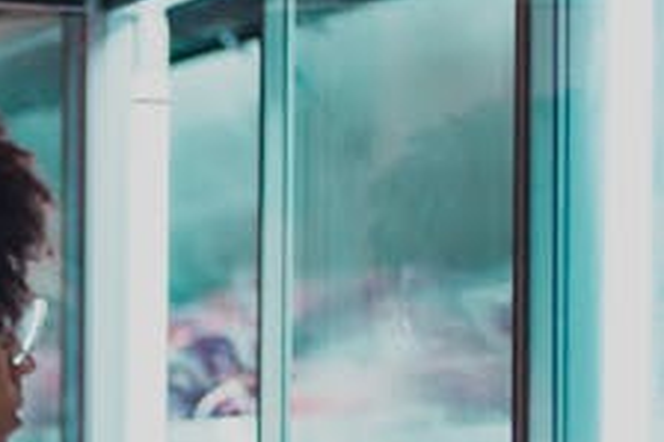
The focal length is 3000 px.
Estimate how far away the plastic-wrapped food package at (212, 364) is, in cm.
367.6
